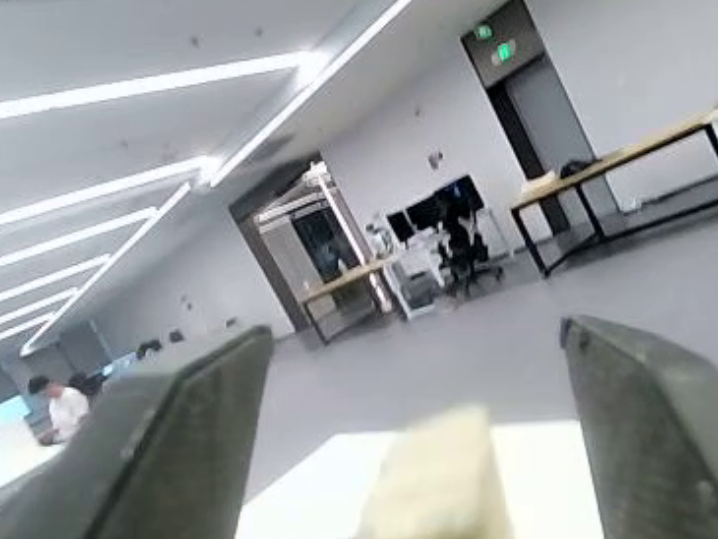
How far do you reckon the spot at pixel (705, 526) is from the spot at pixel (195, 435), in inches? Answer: 2.3
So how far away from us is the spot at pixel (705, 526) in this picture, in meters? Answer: 0.057
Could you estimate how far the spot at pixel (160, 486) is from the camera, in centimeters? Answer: 6.9
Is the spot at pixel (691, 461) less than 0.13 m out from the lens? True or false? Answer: true
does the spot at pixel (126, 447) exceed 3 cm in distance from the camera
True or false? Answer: true
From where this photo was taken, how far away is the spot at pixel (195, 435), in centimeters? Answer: 7.6
